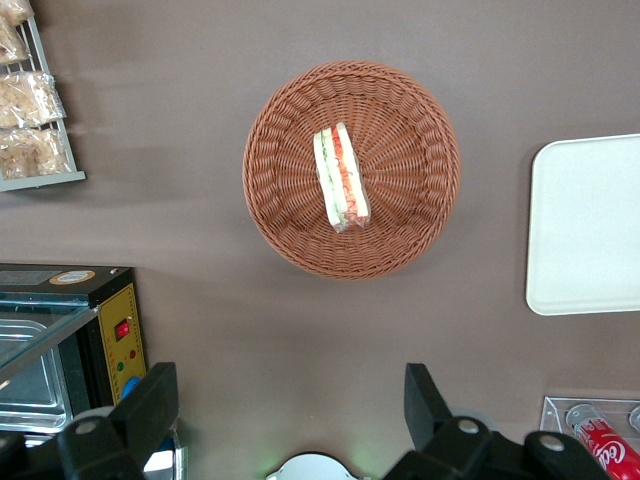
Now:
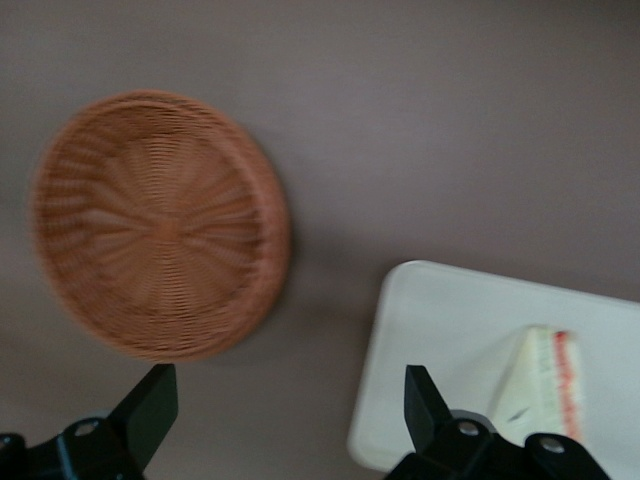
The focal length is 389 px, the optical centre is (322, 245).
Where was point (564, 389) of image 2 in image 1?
out of view
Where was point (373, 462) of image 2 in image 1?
[543, 312]
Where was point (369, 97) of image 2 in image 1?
[491, 19]
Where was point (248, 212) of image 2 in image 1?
[414, 140]
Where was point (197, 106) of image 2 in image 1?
[370, 64]
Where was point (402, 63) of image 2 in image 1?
out of view
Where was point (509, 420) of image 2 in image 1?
out of view
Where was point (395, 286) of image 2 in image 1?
[540, 167]
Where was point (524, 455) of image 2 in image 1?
on the gripper
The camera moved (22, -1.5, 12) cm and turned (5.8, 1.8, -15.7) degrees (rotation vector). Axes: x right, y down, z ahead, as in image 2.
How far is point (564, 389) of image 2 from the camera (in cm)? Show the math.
In image 1: out of view, so can't triangulate
Estimated depth ≈ 43.6 cm
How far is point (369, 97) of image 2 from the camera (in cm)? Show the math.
In image 1: (491, 19)
Lens distortion: small
Without the rotation = (491, 19) rotated by (-5.8, -1.8, 15.7) degrees = (516, 119)
Shift in x = 516 - 369 = 147 px
Pixels from centre = 516 - 322 = 194 px
Depth = (focal length · move right - pixels from centre · move ahead) / shift = (389 · 22 - 194 · 12) / 147 = (8558 - 2328) / 147 = 6230 / 147 = 42.4 cm
